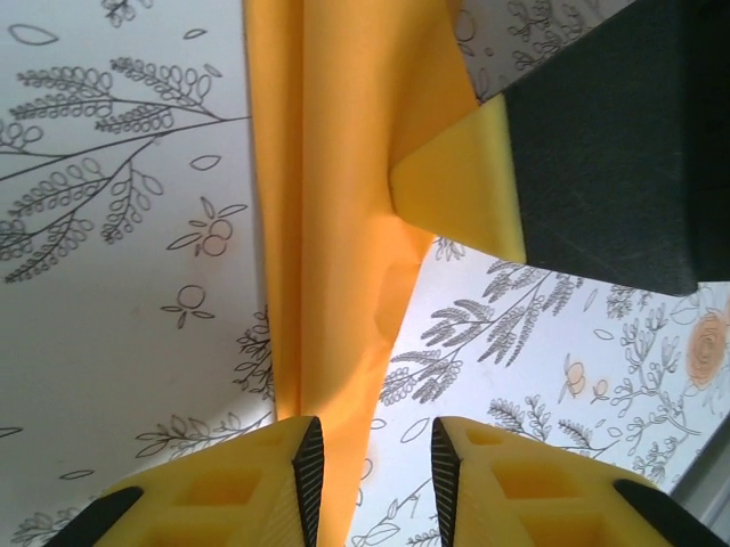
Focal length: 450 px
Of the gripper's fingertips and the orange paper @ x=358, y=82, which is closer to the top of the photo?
The orange paper @ x=358, y=82 is nearer the top of the photo than the gripper's fingertips.
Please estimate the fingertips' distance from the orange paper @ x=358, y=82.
79 mm from the fingertips.
